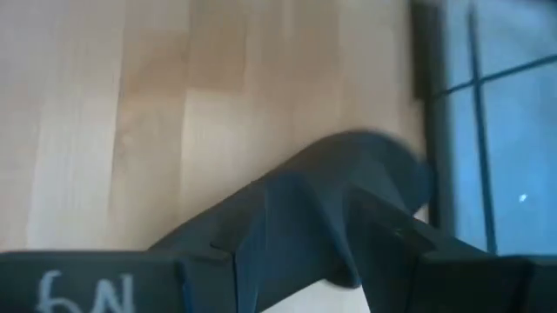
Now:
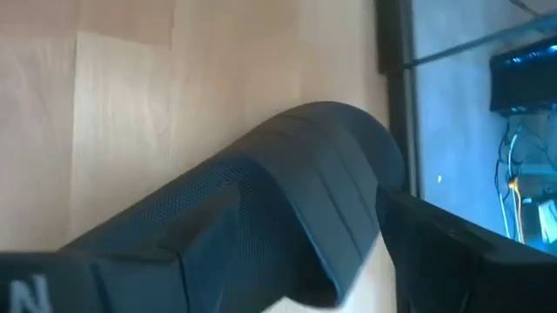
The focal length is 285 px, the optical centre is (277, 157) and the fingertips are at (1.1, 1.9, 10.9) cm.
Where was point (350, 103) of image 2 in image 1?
[384, 127]
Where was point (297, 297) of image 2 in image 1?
[331, 279]
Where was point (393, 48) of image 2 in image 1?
[430, 79]
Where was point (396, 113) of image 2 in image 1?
[431, 134]
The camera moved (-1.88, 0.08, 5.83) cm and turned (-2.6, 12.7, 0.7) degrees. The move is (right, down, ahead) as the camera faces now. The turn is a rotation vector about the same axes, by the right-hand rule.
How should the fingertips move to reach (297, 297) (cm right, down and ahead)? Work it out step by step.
Match in image 1: (331, 279)
Lens distortion: small
Without the rotation = (331, 279) rotated by (2.6, -12.7, -0.7) degrees = (268, 262)
Shift in y = 262 - 297 = -35 px
Pixels from centre = 262 - 157 = 105 px
Depth = (focal length · move down - pixels from centre · move ahead) / shift = (285 · 0.08 - 105 · 5.83) / (-35) = (22.8 - 612.15) / (-35) = -589.35 / (-35) = 16.8 cm
Right of the camera = (x - centre x) · depth / focal length = (297 - 277) · 16.8 / 285 = 1.2 cm
Down from the camera = (y - centre y) · depth / focal length = (297 - 157) · 16.8 / 285 = 8.3 cm
Offset = (right, down, depth) - fingertips = (1.2, 8.3, 16.8) - (1.1, 1.9, 10.9) = (0.1, 6.4, 5.9) cm
Between the fingers? no
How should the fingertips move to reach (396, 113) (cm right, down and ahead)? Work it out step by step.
Match in image 1: (431, 134)
Lens distortion: small
Without the rotation = (431, 134) rotated by (2.6, -12.7, -0.7) degrees = (357, 122)
Shift in x = 357 - 396 = -39 px
Pixels from centre = 357 - 277 = 80 px
Depth = (focal length · move right - pixels from centre · move ahead) / shift = (285 · (-1.88) - 80 · 5.83) / (-39) = (-535.8 - 466.4) / (-39) = -1002.2 / (-39) = 25.7 cm
Right of the camera = (x - centre x) · depth / focal length = (396 - 277) · 25.7 / 285 = 10.7 cm
Down from the camera = (y - centre y) · depth / focal length = (113 - 157) · 25.7 / 285 = -4.0 cm
Offset = (right, down, depth) - fingertips = (10.7, -4.0, 25.7) - (1.1, 1.9, 10.9) = (9.6, -5.9, 14.8) cm
Between the fingers? no
